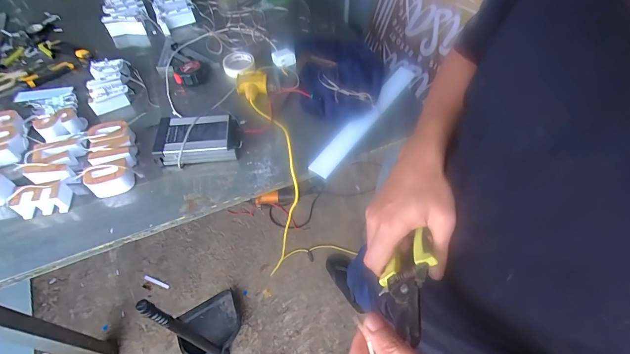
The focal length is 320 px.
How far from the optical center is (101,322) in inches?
50.69

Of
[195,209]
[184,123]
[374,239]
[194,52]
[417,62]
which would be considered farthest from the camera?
[417,62]

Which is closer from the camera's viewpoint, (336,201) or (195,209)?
(195,209)

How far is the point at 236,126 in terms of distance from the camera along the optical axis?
78.8 centimetres

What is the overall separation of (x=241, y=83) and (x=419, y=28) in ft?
3.73

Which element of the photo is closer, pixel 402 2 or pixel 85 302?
pixel 85 302

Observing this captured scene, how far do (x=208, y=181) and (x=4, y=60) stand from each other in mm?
966

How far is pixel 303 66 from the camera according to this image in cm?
88.9

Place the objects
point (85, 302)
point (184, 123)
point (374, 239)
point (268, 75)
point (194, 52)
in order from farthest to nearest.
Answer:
1. point (85, 302)
2. point (194, 52)
3. point (268, 75)
4. point (184, 123)
5. point (374, 239)

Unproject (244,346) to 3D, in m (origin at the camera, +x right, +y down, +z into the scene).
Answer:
(-0.263, 0.633, 1.205)

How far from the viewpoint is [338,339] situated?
1201 millimetres

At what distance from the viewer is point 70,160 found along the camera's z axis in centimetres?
73.1

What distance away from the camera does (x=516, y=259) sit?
0.23m

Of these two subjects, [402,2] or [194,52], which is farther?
[402,2]

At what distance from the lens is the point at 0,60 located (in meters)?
1.08

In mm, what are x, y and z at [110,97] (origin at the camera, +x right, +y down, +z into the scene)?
(-544, -213, 858)

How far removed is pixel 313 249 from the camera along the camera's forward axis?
4.652 feet

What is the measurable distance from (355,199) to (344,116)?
0.80 meters

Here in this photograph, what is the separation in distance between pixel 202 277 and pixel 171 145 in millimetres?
833

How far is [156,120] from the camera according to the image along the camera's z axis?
2.778ft

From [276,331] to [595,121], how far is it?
4.133 feet

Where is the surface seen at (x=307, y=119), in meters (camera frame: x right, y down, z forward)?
(-0.020, -0.147, 0.823)

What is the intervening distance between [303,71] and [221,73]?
24.9 cm
